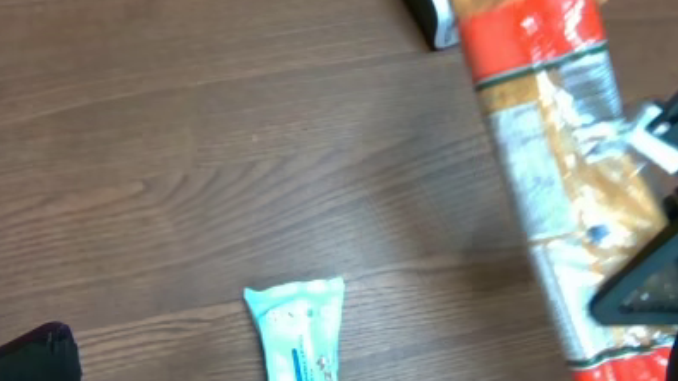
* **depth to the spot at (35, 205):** 51 cm
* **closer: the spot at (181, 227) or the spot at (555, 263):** The spot at (555, 263)
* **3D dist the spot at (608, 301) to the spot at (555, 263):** 4 cm
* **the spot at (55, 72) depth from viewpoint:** 55 cm
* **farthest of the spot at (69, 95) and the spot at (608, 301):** The spot at (69, 95)
